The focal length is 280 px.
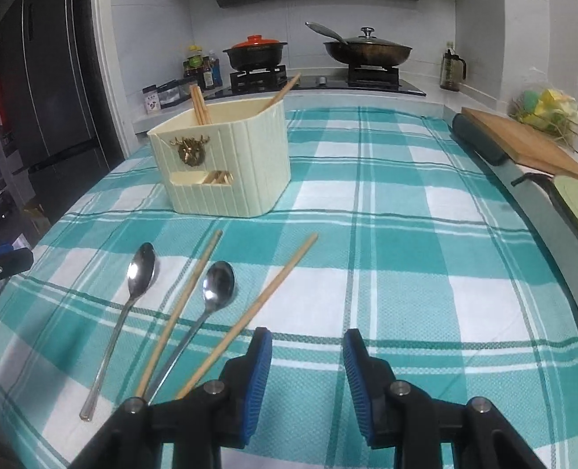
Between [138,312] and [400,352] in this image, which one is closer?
[400,352]

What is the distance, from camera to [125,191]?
466mm

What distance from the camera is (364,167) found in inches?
16.34

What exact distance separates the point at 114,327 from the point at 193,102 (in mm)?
335

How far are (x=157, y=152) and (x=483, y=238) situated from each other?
0.409 metres

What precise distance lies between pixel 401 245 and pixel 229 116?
0.977 ft

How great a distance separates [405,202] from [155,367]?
1.094 ft

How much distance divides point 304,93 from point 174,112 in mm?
421

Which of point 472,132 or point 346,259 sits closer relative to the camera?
point 346,259

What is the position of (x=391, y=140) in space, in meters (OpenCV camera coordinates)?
(0.206, -0.197, 0.513)

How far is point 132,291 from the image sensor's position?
0.249 m

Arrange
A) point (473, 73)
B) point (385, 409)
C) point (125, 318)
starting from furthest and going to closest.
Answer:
point (473, 73)
point (125, 318)
point (385, 409)

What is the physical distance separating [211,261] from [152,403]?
0.156 meters

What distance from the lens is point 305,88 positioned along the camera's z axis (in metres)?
0.768

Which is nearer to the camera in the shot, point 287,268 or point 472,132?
point 287,268

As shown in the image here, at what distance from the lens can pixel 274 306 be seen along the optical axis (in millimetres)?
228

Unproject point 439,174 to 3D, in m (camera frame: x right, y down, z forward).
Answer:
(0.239, -0.102, 0.388)

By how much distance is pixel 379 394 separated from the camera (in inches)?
2.78

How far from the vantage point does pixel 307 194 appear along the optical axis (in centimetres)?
36.5

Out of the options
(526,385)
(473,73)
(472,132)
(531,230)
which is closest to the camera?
(526,385)

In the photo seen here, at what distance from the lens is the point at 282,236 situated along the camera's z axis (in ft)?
0.981

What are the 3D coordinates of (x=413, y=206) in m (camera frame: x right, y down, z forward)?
(0.157, -0.038, 0.323)

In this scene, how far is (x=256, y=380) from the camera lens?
85mm
